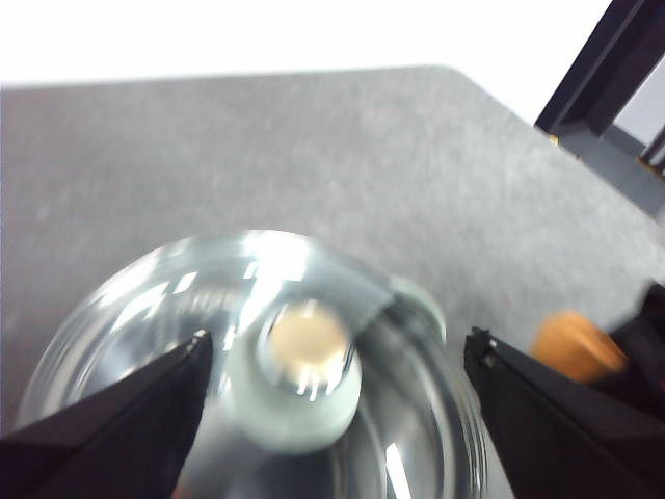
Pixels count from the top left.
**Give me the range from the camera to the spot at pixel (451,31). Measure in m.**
Approx. 1.011 m.

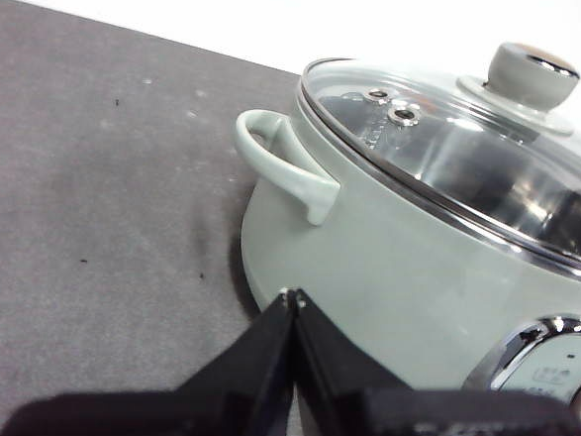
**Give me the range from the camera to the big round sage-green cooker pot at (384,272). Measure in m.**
Approx. 0.196 m.

